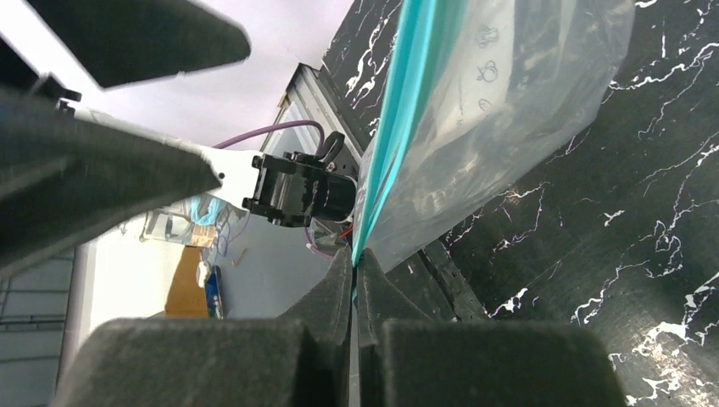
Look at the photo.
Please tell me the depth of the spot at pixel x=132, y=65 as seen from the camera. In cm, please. The estimated depth of the spot at pixel x=132, y=65 from the camera is 16.1 cm.
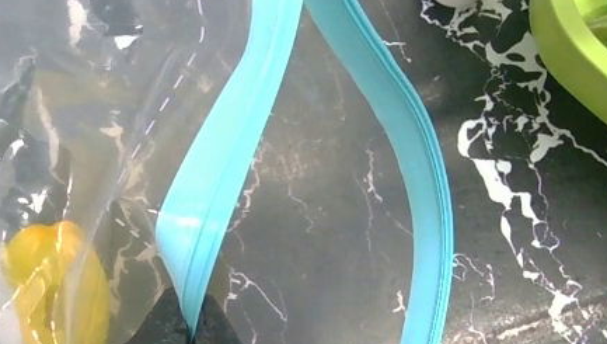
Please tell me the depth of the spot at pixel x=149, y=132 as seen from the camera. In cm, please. The estimated depth of the spot at pixel x=149, y=132 from the camera is 34.0 cm.
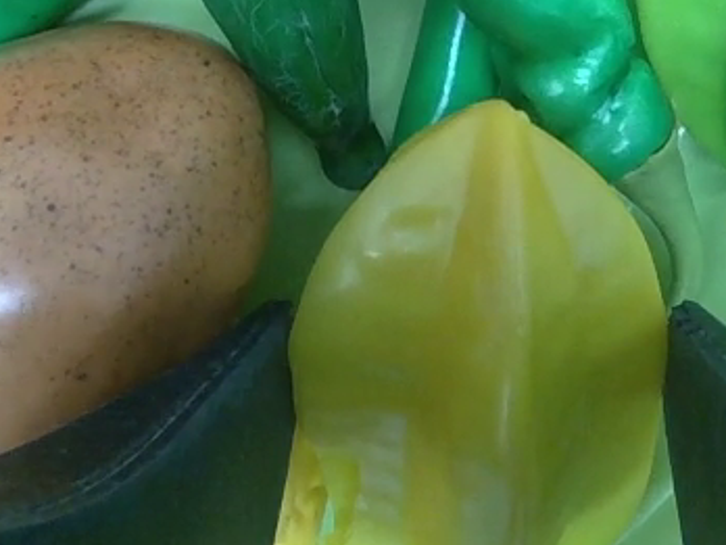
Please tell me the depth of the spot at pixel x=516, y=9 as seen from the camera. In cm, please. The estimated depth of the spot at pixel x=516, y=9 from the camera is 11.5 cm.
